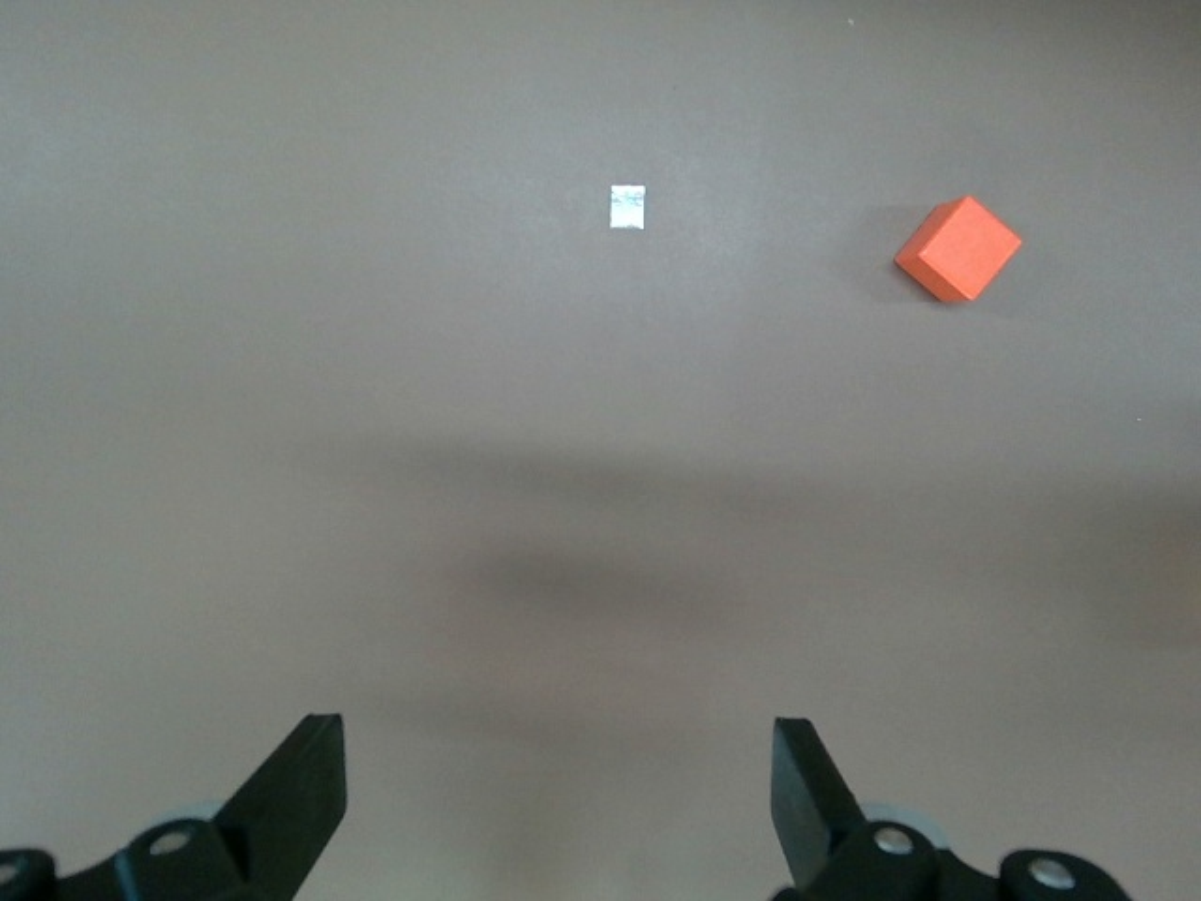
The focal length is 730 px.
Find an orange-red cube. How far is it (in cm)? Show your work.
Location: (961, 244)
Edges: (924, 221), (993, 279)
Size in pixels = √((993 - 924)² + (279 - 221)²) = 90 px
Actual size ≈ 6.0 cm
Distance from the camera = focal length · actual size / size in pixels = 730 · 6.0 / 90 = 48.7 cm
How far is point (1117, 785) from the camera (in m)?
0.597
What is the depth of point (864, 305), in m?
0.524
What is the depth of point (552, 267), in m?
0.526
